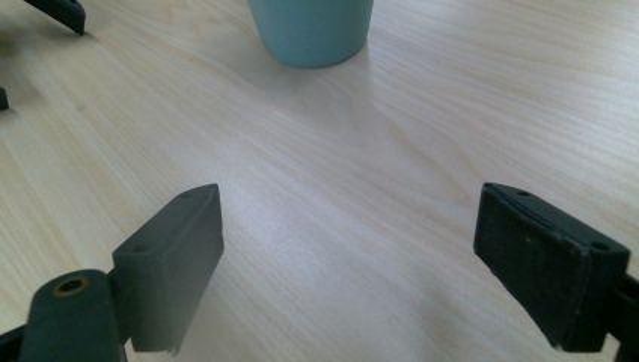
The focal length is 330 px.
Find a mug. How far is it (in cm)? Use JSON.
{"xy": [312, 29], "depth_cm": 17.8}
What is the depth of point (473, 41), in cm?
20.8
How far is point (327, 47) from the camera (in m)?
0.19
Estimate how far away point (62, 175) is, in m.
0.17
